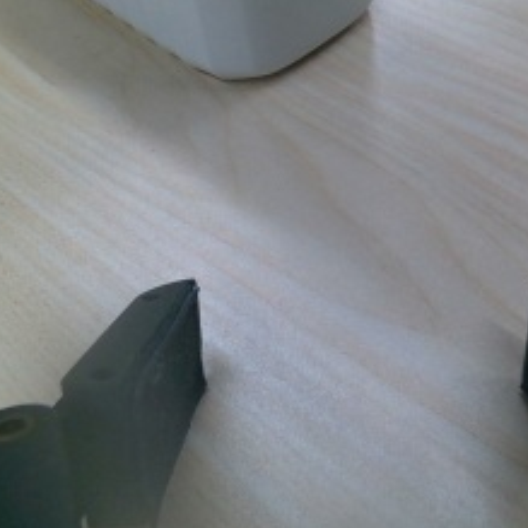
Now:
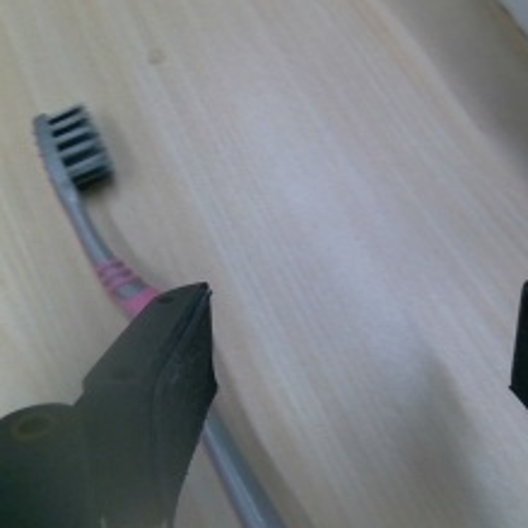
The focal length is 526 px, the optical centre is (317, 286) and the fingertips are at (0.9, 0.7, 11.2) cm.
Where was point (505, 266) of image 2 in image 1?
[83, 194]
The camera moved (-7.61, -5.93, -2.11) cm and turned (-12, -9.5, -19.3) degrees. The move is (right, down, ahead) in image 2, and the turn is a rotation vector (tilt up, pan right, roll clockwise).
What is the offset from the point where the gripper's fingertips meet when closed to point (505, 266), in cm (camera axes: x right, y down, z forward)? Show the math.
Match in image 1: (83, 194)
Lens distortion: small
With the camera's turn undone = (83, 194) rotated by (12, 9.5, 19.3) degrees = (229, 23)
Shift in x = 229 - 505 = -276 px
Pixels from centre = 229 - 317 = -88 px
Depth = (focal length × move right - pixels from centre × move ahead) / shift = (526 × (-7.61) - (-88) × (-2.11)) / (-276) = (-4002.86 - 185.68) / (-276) = -4188.54 / (-276) = 15.2 cm
Right of the camera = (x - centre x) × depth / focal length = (505 - 317) × 15.2 / 526 = 5.4 cm
Down from the camera = (y - centre y) × depth / focal length = (266 - 286) × 15.2 / 526 = -0.6 cm
Offset = (right, down, depth) - fingertips = (5.4, -0.6, 15.2) - (0.9, 0.7, 11.2) = (4.5, -1.3, 4.0) cm
Between the fingers? no
